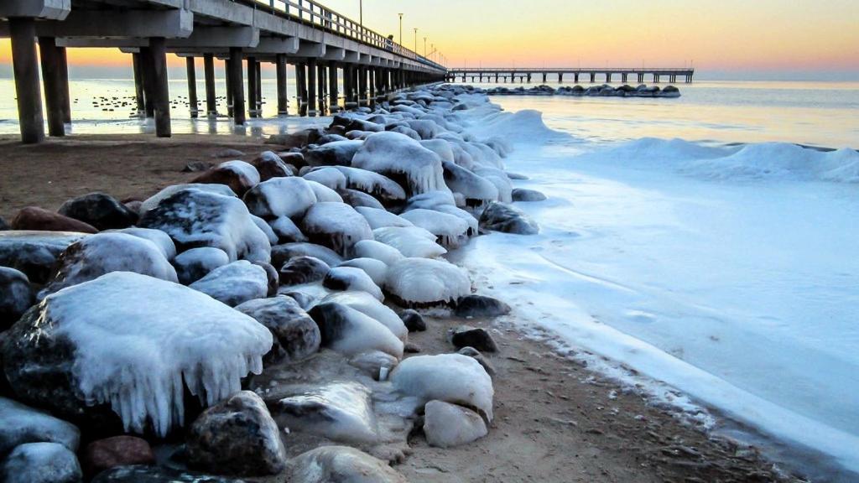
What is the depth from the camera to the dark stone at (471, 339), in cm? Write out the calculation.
Opposite edges: (450, 336), (496, 342)
Physical size parallel to the image plane: about 24.8 cm
Size in pixels = sqrt((496 - 450)^2 + (342 - 336)^2) = 46 px
Focal length: about 670 px
Distance = focal length * physical size / size in pixels = 670 * 24.8 / 46 = 361.2 cm
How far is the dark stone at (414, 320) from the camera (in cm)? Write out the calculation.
Opposite edges: (398, 312), (427, 329)
Physical size parallel to the image plane: about 18.7 cm
Size in pixels = sqrt((427 - 398)^2 + (329 - 312)^2) = 34 px
Distance = focal length * physical size / size in pixels = 670 * 18.7 / 34 = 368.5 cm
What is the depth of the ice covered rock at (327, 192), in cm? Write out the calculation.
Opposite edges: (308, 184), (343, 199)
Physical size parallel to the image plane: about 31.2 cm
Size in pixels = sqrt((343 - 308)^2 + (199 - 184)^2) = 38 px
Distance = focal length * physical size / size in pixels = 670 * 31.2 / 38 = 550.1 cm
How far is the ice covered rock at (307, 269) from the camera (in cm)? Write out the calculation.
Opposite edges: (278, 275), (330, 266)
Physical size parallel to the image plane: about 32.6 cm
Size in pixels = sqrt((330 - 278)^2 + (275 - 266)^2) = 53 px
Distance = focal length * physical size / size in pixels = 670 * 32.6 / 53 = 412.1 cm
